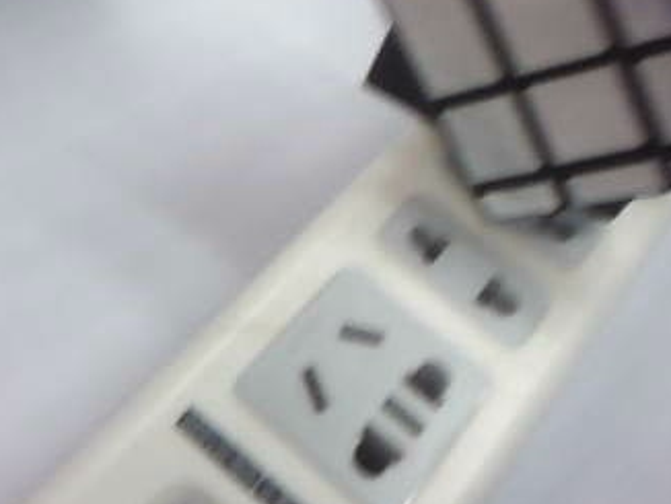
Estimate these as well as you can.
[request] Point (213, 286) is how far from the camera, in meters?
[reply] 0.203 meters.
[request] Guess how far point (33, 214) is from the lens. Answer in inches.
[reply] Point (33, 214) sits about 7.9 inches away.
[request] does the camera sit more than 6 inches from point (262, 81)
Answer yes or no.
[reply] yes
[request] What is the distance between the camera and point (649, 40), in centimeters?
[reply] 14.6 centimeters, roughly.
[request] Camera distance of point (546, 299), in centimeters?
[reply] Close to 18.1 centimeters.
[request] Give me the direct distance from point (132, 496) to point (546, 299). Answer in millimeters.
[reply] Looks like 84 millimeters.
